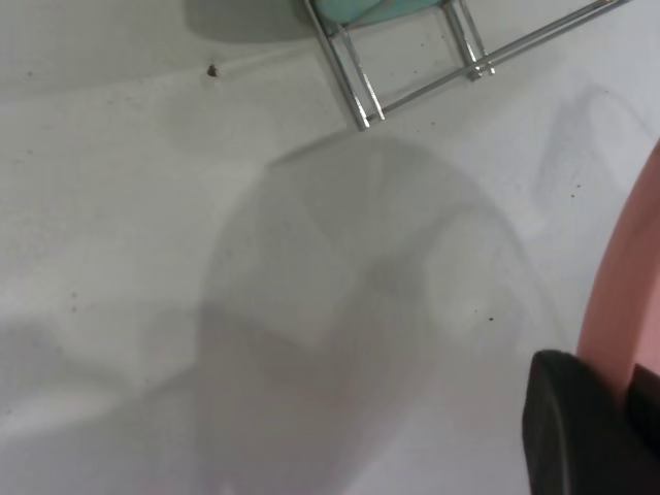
The spot at pixel [460, 329] sits 27.1 cm from the camera.
The spot at pixel [537, 172] is at a depth of 31.5 cm.
Looking through the camera, the spot at pixel [207, 207] is about 20.8 cm away.
The spot at pixel [99, 323] lies at roughly 18.4 cm from the camera.
The picture puts the spot at pixel [129, 160] at a depth of 19.4 cm.
Seen from the camera, the spot at pixel [549, 180] lies at a depth of 31.9 cm.
The camera's distance to the spot at pixel [391, 69] comes out to 26.4 cm.
Straight-line distance, the spot at pixel [549, 180] to the spot at pixel [391, 69]: 10.8 cm.
